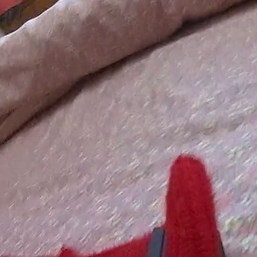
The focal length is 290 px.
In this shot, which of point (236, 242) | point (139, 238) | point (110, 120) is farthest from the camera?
point (110, 120)

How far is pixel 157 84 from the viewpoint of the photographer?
0.386 m

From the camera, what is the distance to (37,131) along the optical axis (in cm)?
52.0

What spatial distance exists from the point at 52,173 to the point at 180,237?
11.87 inches

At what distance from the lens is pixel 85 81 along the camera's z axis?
1.852 ft

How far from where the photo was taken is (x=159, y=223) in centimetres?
20.7

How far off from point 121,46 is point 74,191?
27.9 centimetres

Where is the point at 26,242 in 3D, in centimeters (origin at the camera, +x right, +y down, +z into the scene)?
(-11.8, 12.2, 29.6)

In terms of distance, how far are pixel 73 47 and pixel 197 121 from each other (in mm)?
299

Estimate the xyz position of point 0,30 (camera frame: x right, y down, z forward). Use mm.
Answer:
(-1180, -895, 2385)

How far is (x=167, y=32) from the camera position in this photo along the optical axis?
48.2 centimetres

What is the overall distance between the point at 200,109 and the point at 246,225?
0.491ft

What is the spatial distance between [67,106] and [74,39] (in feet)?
0.392

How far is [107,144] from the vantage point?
0.344 metres

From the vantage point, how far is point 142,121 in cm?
33.6

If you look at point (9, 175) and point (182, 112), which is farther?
point (9, 175)

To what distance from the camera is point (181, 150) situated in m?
0.260

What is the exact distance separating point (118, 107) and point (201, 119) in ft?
0.498

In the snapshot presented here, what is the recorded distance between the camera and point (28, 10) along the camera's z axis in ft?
7.376

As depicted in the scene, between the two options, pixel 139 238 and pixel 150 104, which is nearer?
pixel 139 238

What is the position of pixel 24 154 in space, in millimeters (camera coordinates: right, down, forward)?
(-180, 40, 481)

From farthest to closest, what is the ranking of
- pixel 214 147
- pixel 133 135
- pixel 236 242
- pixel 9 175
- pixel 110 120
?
1. pixel 9 175
2. pixel 110 120
3. pixel 133 135
4. pixel 214 147
5. pixel 236 242
